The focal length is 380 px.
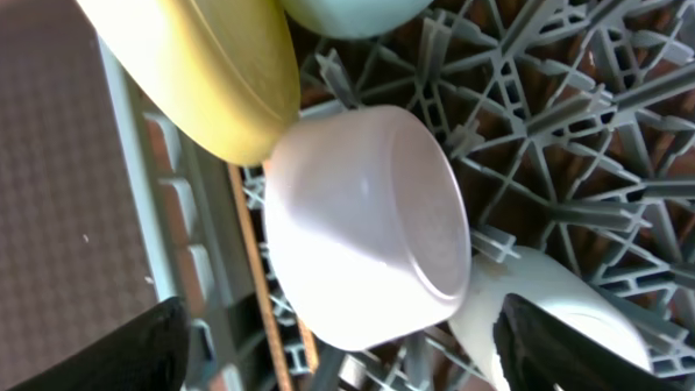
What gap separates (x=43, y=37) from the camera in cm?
30.5

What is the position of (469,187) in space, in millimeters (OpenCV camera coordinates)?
(83, -5, 258)

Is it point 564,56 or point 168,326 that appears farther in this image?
point 564,56

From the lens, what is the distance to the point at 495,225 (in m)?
0.254

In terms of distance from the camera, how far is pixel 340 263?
5.46 inches

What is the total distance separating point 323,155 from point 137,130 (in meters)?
0.108

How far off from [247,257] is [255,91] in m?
0.151

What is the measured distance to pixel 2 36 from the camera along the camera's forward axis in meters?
0.309

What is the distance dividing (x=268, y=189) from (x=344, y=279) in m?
0.047

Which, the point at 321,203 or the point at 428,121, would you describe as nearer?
the point at 321,203

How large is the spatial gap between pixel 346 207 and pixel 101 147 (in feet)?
0.848

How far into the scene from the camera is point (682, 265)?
0.222 metres

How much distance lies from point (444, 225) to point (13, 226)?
35.5 cm

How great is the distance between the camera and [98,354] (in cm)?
6.7

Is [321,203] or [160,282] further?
[160,282]

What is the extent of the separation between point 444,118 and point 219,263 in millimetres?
167

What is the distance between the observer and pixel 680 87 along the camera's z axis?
0.215 meters

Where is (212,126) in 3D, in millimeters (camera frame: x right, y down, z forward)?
(-47, -24, 130)

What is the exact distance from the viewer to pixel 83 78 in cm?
30.0

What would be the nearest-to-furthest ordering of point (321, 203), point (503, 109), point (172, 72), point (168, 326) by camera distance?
point (168, 326), point (172, 72), point (321, 203), point (503, 109)

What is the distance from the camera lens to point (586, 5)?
23.2 cm

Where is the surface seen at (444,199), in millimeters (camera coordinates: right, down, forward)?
(45, 2, 179)

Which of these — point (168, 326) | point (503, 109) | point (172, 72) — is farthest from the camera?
point (503, 109)
